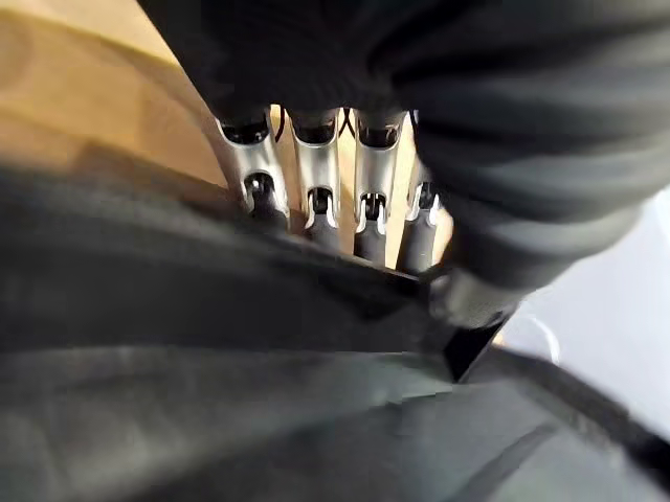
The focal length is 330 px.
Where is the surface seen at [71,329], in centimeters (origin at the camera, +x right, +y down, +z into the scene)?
(-6.9, 1.5, 8.4)

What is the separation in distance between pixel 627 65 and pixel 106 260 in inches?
4.24

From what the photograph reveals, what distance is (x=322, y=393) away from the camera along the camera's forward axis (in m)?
0.120

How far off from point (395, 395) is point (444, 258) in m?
0.073

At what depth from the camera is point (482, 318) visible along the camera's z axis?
0.093m

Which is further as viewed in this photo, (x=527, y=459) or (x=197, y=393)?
(x=527, y=459)

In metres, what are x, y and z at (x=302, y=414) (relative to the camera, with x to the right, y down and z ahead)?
(-0.014, 0.049, 0.111)

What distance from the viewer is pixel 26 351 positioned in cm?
8.2

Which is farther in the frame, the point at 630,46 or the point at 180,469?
the point at 180,469

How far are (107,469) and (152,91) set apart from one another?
14.6 centimetres

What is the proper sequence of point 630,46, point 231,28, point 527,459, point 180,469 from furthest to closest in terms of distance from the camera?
point 527,459 → point 180,469 → point 231,28 → point 630,46

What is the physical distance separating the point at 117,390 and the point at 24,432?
19 mm

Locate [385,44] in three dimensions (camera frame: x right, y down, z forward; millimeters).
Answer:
(7, -36, 52)

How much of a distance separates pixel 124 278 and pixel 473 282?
90mm

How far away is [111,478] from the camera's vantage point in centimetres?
7.8

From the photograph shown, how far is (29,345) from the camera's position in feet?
0.265

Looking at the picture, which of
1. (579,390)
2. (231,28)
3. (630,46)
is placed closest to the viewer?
(630,46)

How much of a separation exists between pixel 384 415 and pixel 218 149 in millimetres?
141

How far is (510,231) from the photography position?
63 millimetres

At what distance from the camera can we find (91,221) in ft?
0.264

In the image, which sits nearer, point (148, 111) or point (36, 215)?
point (36, 215)

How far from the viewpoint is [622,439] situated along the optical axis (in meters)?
0.171

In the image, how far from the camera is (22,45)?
12.1 cm
